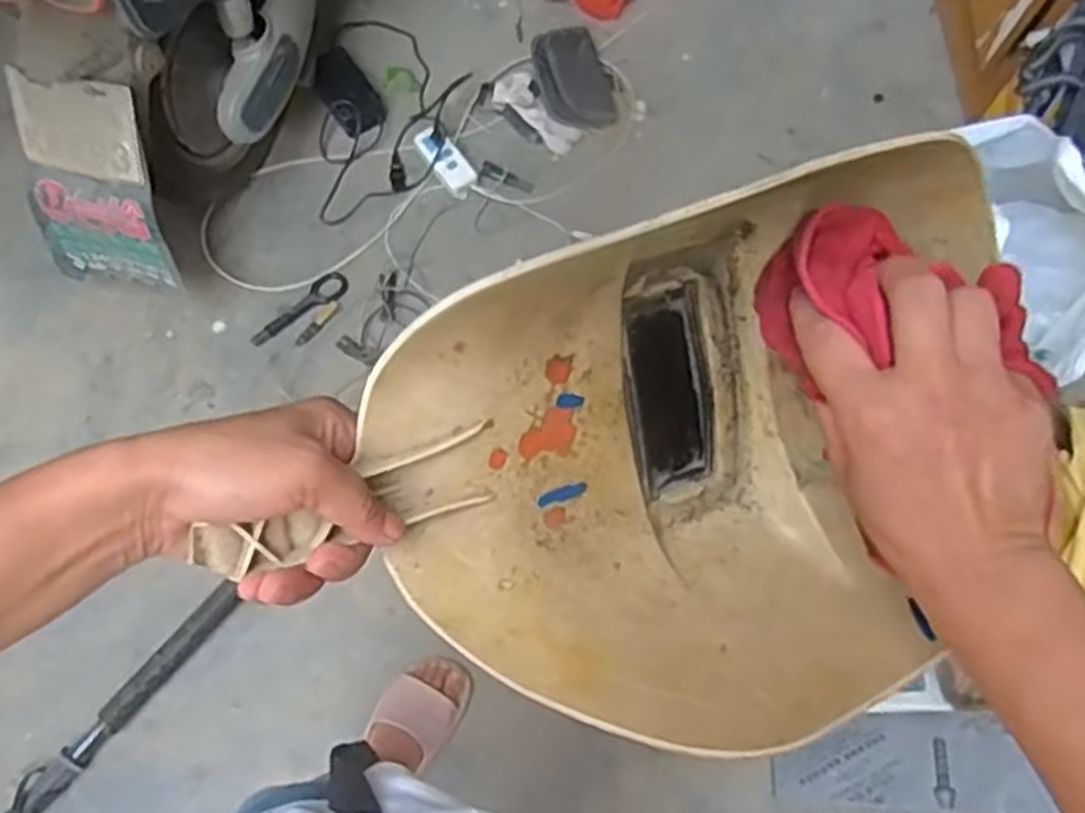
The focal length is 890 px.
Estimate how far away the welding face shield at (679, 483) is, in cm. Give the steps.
Endpoints: (413, 609), (969, 148)
True size ≈ 32.9 cm
Size in the image = sqrt((969 - 413)^2 + (609 - 148)^2) = 722 px
Depth = focal length * true size / size in the image = 890 * 32.9 / 722 = 40.6 cm
